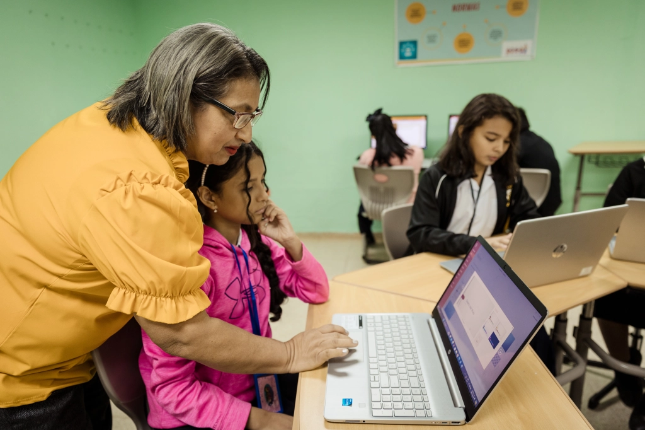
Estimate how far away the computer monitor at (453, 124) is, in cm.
358.0
